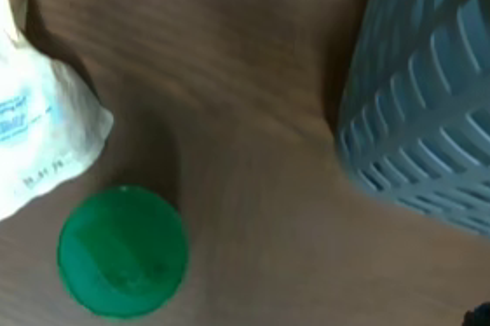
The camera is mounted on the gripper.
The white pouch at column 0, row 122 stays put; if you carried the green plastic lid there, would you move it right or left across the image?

left

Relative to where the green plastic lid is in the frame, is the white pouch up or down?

up

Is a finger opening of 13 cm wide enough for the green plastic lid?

Yes

